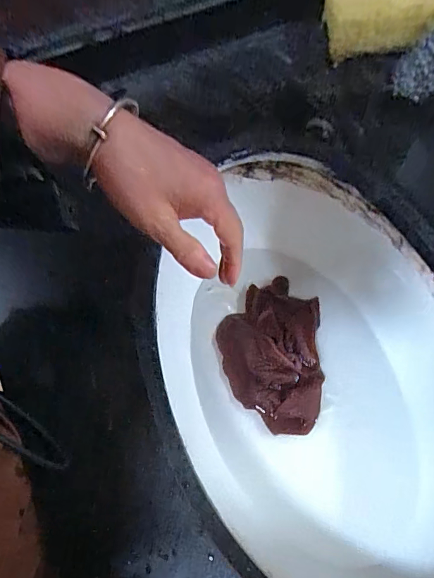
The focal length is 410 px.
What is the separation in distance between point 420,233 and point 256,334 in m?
0.207

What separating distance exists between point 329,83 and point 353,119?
0.061 m

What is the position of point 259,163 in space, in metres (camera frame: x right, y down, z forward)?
(0.051, -0.125, 0.543)

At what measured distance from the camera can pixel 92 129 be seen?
0.935ft

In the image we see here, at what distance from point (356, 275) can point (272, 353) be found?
0.142 metres

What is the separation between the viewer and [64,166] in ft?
1.012

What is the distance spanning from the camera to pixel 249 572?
0.968 ft

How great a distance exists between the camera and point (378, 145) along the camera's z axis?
509 mm

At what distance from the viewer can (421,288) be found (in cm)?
47.4

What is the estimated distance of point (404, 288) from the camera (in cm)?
49.1

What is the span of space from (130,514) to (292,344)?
0.945 ft

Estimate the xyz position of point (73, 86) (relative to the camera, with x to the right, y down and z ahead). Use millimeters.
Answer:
(-83, -106, 293)

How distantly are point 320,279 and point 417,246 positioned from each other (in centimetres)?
13.3

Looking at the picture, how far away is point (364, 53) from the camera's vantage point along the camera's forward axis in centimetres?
57.4

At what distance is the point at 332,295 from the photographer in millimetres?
564

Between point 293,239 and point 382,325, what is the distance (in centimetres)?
16.1

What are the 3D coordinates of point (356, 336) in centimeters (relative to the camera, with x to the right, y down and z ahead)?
(18.1, 7.1, 53.4)

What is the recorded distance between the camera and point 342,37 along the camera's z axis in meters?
0.568
